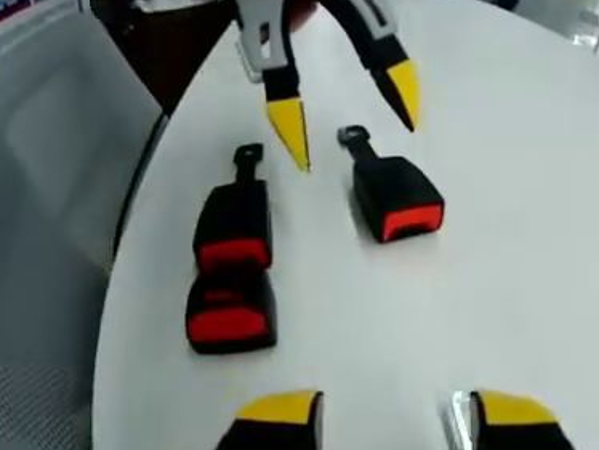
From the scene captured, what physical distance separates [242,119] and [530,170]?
1.038 feet

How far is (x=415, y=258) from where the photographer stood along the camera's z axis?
217 mm

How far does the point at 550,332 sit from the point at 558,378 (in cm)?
3.3

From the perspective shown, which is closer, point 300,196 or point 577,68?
point 300,196

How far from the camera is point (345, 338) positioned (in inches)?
7.25

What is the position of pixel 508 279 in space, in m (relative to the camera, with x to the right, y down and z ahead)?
(0.139, 0.036, 0.194)

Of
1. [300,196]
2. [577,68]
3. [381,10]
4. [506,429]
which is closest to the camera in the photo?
[506,429]

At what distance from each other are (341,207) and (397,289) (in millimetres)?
83

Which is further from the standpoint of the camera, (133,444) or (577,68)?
(577,68)

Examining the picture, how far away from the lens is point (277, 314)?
200 mm

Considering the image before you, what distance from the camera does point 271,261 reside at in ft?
0.71

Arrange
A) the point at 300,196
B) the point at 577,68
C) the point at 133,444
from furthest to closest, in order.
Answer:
1. the point at 577,68
2. the point at 300,196
3. the point at 133,444

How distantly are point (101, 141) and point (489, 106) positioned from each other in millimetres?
462

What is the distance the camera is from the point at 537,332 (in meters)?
0.16

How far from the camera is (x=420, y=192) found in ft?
0.71

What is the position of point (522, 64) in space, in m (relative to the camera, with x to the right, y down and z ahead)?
(0.419, -0.334, 0.512)

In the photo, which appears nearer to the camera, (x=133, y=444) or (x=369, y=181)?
(x=133, y=444)

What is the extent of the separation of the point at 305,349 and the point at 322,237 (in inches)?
3.33

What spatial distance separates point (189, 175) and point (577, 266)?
34.4 centimetres

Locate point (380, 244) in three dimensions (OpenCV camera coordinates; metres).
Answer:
(0.056, 0.013, 0.229)

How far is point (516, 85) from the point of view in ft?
1.40

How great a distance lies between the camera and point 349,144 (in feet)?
1.01

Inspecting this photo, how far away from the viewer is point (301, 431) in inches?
3.13
